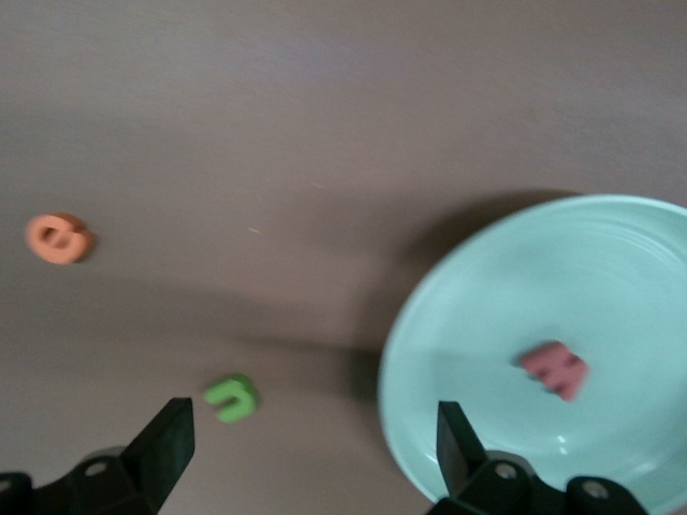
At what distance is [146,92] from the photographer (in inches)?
7.72

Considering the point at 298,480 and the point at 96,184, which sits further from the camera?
the point at 298,480

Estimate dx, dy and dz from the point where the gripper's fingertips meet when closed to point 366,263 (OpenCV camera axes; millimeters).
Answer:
(21, -58, 55)

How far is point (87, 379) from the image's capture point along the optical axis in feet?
0.789

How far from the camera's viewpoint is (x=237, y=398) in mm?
239

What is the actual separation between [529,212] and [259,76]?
5.46 inches

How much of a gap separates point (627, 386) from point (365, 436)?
0.153 meters

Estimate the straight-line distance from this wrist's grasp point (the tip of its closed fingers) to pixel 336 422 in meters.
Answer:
0.091

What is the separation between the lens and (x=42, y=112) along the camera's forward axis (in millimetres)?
199

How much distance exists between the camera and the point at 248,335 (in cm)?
23.1

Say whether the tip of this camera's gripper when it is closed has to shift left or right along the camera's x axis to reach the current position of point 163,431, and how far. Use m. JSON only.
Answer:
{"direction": "left", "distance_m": 0.045}

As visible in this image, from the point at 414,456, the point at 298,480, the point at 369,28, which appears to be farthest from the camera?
the point at 298,480

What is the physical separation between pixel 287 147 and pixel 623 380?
224mm

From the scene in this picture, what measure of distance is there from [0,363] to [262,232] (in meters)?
0.175

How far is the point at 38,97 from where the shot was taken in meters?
0.197

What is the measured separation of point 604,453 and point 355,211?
20.6 cm

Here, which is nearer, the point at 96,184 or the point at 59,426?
the point at 96,184

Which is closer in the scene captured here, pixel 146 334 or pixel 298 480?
pixel 146 334

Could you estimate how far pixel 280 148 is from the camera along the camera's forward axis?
0.203 metres

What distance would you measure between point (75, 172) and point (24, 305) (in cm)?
8.4

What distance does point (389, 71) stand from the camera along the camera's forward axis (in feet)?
0.632

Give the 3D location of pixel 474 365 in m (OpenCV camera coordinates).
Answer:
(0.071, 0.059, 0.229)

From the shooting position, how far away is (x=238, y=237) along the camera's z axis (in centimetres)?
21.6

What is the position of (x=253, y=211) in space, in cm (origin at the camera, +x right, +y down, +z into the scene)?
(-4.7, -2.4, 21.2)

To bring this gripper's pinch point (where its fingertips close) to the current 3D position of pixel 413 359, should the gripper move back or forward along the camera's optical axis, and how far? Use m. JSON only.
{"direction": "forward", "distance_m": 0.055}

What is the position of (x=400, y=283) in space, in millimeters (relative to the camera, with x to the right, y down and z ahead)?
(29, 13, 221)

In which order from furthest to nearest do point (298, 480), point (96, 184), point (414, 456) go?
point (298, 480)
point (414, 456)
point (96, 184)
